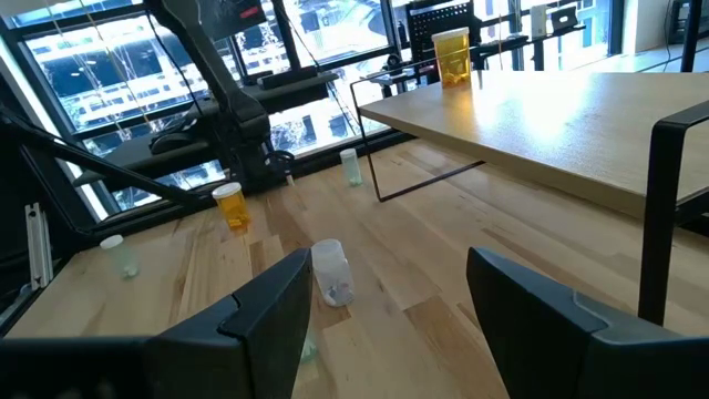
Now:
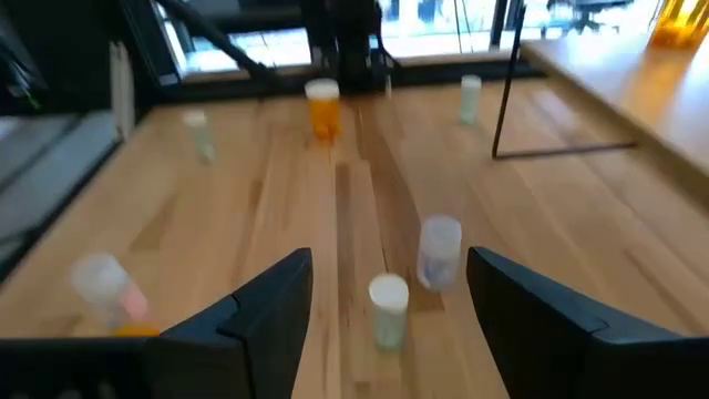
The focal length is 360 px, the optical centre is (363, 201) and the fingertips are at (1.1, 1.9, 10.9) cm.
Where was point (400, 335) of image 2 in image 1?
[314, 345]
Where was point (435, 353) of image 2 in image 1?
[346, 349]
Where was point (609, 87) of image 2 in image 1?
[429, 120]
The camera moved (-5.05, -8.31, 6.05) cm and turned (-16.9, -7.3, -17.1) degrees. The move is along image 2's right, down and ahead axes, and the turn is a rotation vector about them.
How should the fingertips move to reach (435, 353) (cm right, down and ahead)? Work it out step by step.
Match in image 1: (346, 349)
Lens distortion: small
Without the rotation = (346, 349) rotated by (16.9, 7.3, 17.1) degrees = (367, 232)
Disparity in y = 232 - 353 = -121 px
Pixels from centre = 232 - 201 = 31 px
Depth = (focal length · move down - pixels from centre · move ahead) / disparity = (360 · (-8.31) - 31 · 6.05) / (-121) = (-2991.6 - 187.55) / (-121) = -3179.15 / (-121) = 26.3 cm
Right of the camera = (x - centre x) · depth / focal length = (435 - 363) · 26.3 / 360 = 5.3 cm
Down from the camera = (y - centre y) · depth / focal length = (353 - 201) · 26.3 / 360 = 11.1 cm
From the fingertips = (right, down, depth) - fingertips = (5.3, 11.1, 26.3) - (1.1, 1.9, 10.9) = (4.2, 9.2, 15.4) cm
Between the fingers? no
